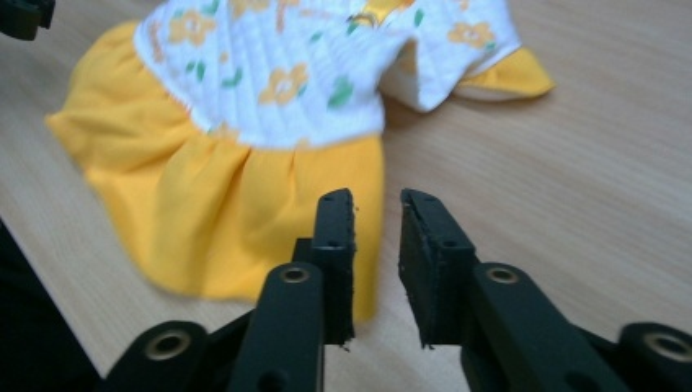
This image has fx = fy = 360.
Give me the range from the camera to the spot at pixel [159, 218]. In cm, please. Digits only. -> 17.5
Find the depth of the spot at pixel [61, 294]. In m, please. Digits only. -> 0.170
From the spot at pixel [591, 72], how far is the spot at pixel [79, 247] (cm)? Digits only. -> 31.1
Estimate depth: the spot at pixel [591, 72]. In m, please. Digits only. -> 0.218
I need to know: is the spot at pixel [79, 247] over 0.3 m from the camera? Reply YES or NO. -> NO
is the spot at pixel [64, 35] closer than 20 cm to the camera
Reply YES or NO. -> NO
